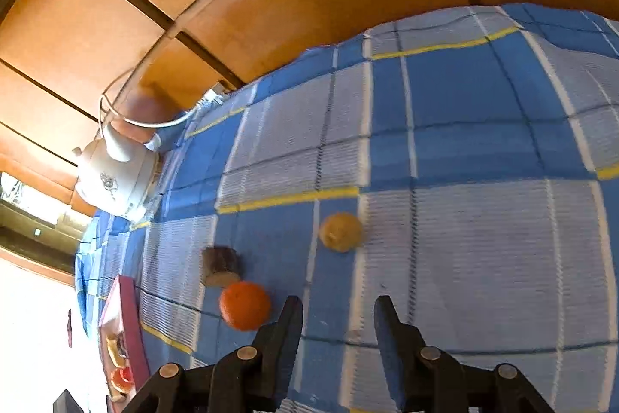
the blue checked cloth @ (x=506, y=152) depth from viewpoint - 14.7 centimetres
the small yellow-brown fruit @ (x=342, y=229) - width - 2.8 centimetres
